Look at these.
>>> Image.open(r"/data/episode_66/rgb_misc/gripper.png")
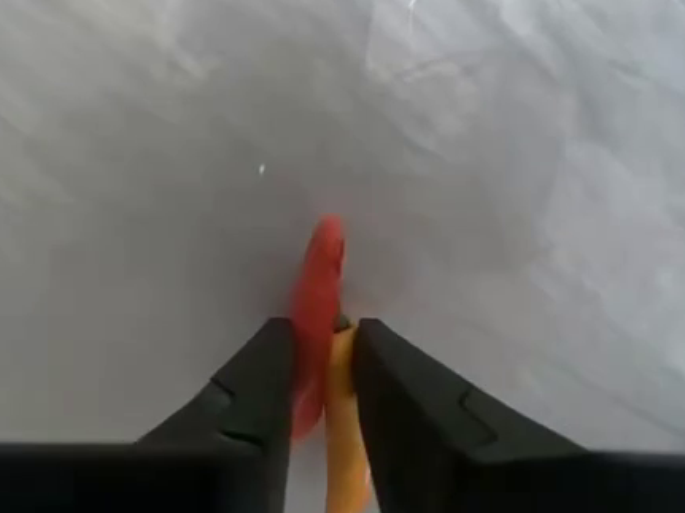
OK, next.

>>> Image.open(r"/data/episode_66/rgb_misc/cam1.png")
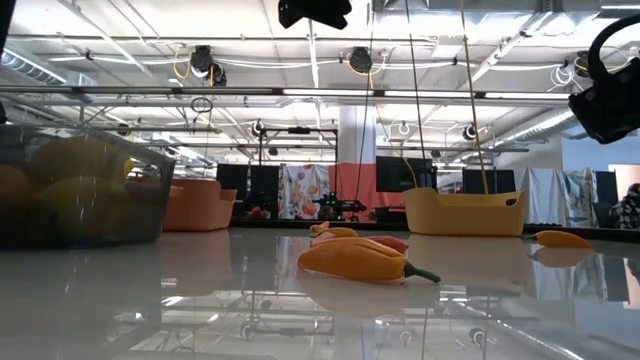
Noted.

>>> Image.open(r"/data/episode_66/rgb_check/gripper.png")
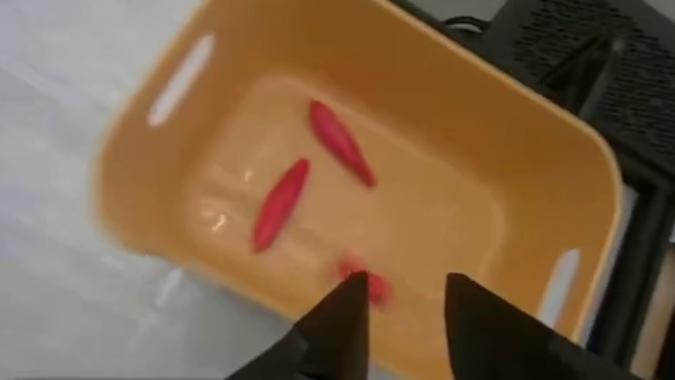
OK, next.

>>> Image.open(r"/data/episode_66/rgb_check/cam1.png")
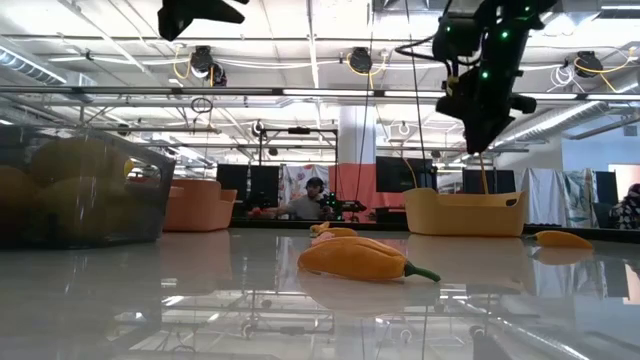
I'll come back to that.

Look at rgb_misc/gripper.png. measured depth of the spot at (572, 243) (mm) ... 117
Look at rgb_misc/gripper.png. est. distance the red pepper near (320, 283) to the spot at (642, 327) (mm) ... 78
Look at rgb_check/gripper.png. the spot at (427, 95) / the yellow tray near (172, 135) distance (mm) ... 127
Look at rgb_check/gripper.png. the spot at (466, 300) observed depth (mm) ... 87
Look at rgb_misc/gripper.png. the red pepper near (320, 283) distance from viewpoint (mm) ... 105
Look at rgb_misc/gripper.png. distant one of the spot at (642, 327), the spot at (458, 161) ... spot at (642, 327)
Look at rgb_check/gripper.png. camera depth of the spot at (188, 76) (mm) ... 199
